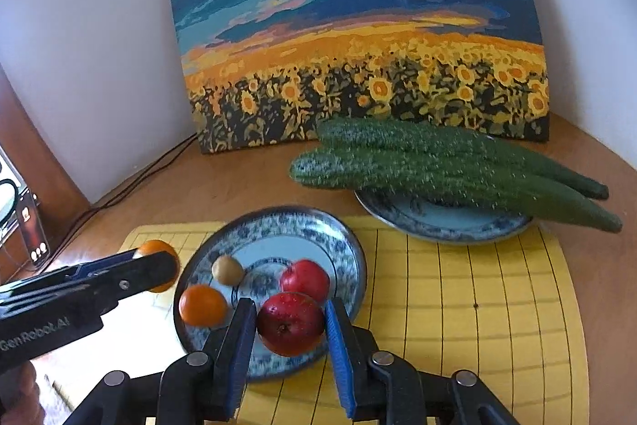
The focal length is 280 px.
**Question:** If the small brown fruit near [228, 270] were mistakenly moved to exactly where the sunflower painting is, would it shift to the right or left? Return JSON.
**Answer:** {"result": "right"}

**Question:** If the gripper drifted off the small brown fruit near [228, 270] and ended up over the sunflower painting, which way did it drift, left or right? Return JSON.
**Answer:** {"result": "right"}

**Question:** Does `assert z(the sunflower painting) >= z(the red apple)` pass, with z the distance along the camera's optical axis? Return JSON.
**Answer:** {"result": "yes"}

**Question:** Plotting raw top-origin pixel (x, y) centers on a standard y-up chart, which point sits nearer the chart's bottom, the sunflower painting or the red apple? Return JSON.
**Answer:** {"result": "the sunflower painting"}

